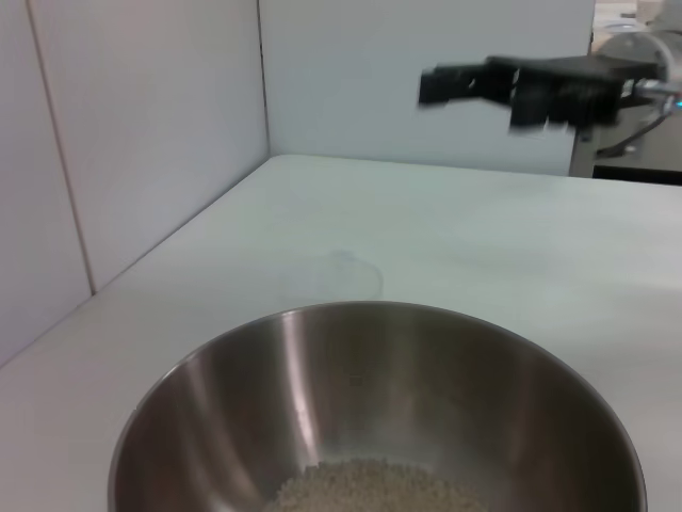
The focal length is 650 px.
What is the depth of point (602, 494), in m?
0.301
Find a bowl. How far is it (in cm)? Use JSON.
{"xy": [372, 372], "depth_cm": 40.1}
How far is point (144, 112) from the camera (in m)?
0.620
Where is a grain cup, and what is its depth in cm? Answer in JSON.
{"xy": [342, 272], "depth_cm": 60.6}
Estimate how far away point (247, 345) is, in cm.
37.6
